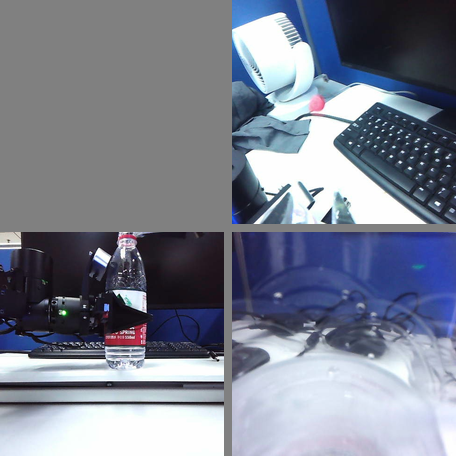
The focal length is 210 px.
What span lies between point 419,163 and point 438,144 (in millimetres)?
48

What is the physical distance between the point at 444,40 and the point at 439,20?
0.026 meters

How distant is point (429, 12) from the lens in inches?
10.63

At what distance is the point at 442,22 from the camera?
26.5 centimetres

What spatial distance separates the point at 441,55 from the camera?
0.955 feet

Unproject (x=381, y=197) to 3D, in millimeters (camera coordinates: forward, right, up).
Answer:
(352, 61, -140)

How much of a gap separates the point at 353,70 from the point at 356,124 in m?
0.257

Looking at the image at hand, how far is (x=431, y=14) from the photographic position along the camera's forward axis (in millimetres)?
270

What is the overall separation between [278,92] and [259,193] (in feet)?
1.423

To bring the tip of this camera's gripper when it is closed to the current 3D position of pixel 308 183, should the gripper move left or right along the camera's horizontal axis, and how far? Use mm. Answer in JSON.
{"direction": "left", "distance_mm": 52}

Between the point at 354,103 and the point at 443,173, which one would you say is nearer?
the point at 443,173

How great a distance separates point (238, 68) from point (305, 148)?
38.5cm

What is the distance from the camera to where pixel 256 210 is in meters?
0.249

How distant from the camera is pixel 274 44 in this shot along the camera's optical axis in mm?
521

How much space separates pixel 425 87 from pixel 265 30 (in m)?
0.402

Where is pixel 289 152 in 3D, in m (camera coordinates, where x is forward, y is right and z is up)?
(0.469, -0.123, -0.090)

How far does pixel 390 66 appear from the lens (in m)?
0.370

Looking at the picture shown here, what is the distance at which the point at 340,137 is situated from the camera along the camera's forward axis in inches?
17.91

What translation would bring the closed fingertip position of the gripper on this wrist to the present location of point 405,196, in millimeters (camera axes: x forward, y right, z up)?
(235, 108, -92)

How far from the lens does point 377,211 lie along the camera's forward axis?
13.25 inches

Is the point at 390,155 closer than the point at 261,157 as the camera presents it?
Yes

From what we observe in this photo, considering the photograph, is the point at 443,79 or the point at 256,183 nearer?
the point at 256,183

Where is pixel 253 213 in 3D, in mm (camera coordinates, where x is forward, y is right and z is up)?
(247, -107, -121)

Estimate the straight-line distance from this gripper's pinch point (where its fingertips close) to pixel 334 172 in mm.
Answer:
322

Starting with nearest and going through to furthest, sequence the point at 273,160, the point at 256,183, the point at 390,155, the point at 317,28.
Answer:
the point at 256,183, the point at 390,155, the point at 273,160, the point at 317,28

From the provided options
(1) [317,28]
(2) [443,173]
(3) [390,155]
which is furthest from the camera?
(1) [317,28]

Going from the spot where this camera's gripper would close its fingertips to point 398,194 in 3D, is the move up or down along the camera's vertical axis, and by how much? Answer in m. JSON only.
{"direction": "down", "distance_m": 0.092}
